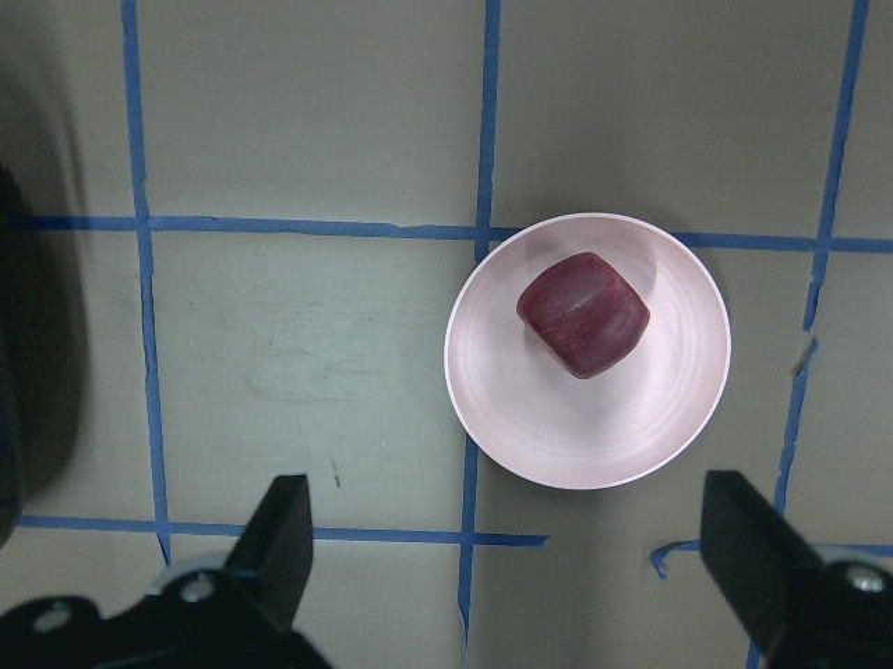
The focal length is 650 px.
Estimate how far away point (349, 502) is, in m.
0.506
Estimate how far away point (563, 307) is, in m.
0.399
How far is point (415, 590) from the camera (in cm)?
52.3
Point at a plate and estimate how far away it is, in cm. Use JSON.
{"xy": [563, 431], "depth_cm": 48.5}
